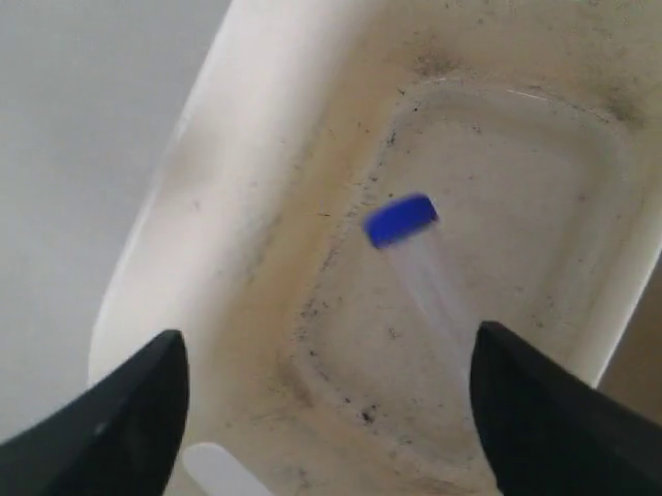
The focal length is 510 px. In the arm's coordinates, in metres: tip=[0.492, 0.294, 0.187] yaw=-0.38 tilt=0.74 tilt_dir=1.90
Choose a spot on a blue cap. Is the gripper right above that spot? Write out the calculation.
Blue cap: at (405, 216)
Where the gripper would land: (497, 341)
Offset right in the image ≈ -0.051 m
Offset up in the image ≈ 0.073 m
Image right, in the arm's axes = (cos(yaw), sin(yaw)) = (cos(-0.38), sin(-0.38)) = (0.929, -0.371)
Image up, in the arm's axes = (-sin(yaw), cos(yaw)) = (0.371, 0.929)
Move = offset right × image right + offset up × image up = -0.051 × (0.929, -0.371) + 0.073 × (0.371, 0.929) = (-0.020, 0.087) m
Goal = tip + move = (0.492, 0.294) + (-0.020, 0.087) = (0.472, 0.381) m
Distance to move = √((-0.020)² + 0.087²) = 0.089 m
Lined up (within 0.02 m)? 0.089 ≥ 0.02, so no
